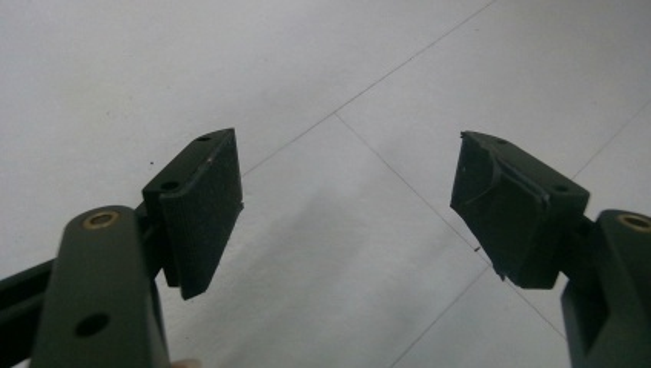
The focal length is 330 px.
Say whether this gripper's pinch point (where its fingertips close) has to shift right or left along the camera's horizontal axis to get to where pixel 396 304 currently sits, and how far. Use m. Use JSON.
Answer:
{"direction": "right", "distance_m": 0.021}

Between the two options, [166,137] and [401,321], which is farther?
[166,137]

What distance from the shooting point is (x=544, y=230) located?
0.074 meters

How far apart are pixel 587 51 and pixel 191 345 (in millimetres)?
229

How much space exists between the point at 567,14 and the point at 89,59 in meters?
0.256

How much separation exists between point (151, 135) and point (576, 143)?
19.3cm

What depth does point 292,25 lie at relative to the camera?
180 mm

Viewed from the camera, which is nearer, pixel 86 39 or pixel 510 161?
pixel 510 161

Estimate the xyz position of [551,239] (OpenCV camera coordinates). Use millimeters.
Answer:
(52, 13, 76)

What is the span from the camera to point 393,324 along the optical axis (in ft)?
0.391

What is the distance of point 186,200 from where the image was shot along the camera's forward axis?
7.5cm

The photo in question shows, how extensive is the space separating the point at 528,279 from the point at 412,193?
6.3 cm

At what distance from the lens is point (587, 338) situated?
0.063m

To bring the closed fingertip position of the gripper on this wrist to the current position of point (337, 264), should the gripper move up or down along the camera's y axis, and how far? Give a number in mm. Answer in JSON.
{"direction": "down", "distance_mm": 35}

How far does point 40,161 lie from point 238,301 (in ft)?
0.359

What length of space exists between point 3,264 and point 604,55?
0.287 meters

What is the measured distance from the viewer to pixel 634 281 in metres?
0.055

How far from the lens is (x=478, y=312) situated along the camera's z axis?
4.76 inches

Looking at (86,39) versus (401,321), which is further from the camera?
(86,39)

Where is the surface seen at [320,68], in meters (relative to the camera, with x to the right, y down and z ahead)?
(-0.003, -0.059, 0.168)

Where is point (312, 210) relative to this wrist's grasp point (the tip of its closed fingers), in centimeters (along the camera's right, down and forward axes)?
(-1.0, 1.6, 2.9)

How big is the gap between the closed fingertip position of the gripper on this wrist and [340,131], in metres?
0.049

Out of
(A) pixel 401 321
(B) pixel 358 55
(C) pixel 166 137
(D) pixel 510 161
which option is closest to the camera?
(D) pixel 510 161

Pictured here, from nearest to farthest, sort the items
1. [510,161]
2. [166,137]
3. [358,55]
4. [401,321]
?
[510,161] → [401,321] → [166,137] → [358,55]

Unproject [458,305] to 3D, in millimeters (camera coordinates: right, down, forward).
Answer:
(49, 45, 122)

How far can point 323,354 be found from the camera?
115 mm

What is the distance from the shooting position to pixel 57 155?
14.6 cm
